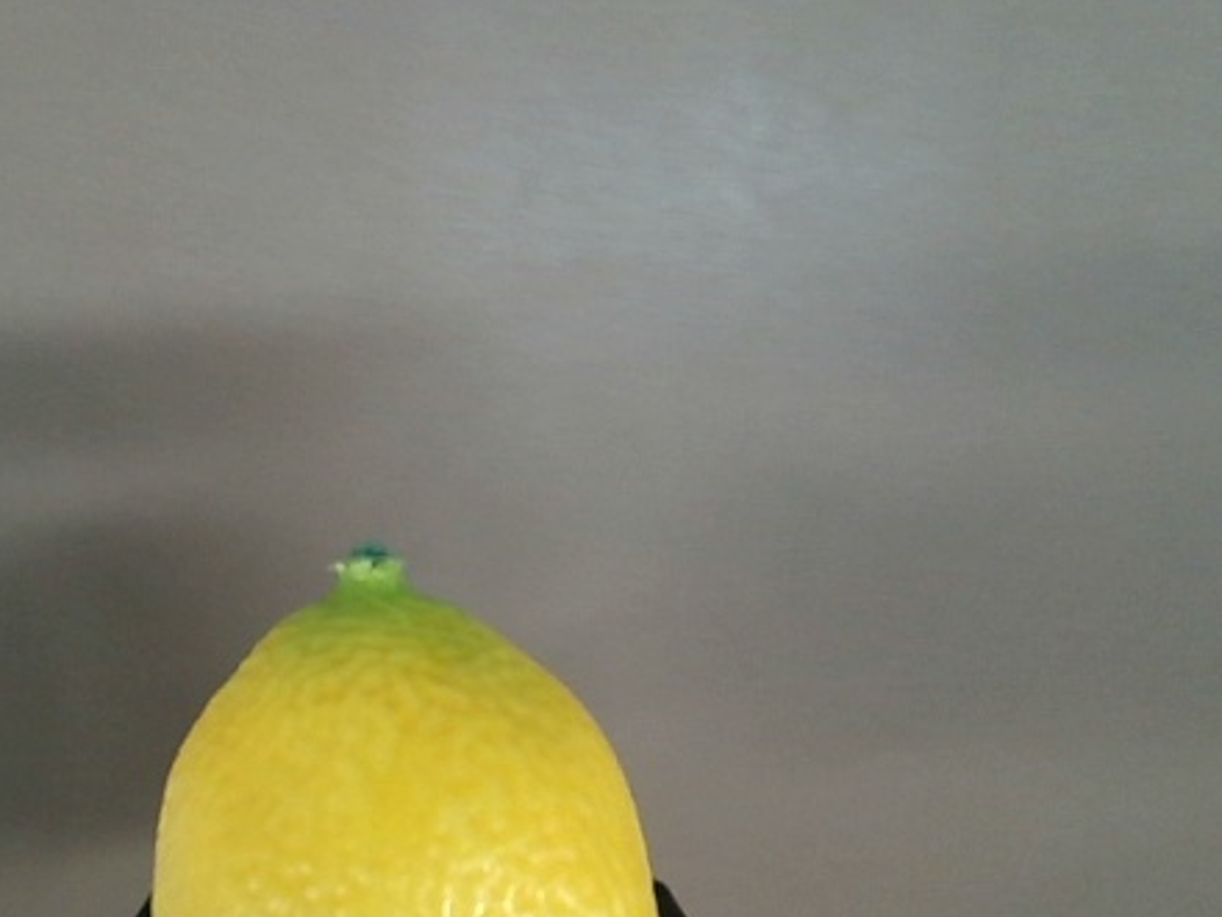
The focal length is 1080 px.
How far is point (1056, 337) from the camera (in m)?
0.290
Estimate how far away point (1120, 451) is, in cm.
29.9
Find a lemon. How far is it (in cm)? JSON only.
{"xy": [406, 901], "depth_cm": 10.7}
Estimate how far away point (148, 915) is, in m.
0.141
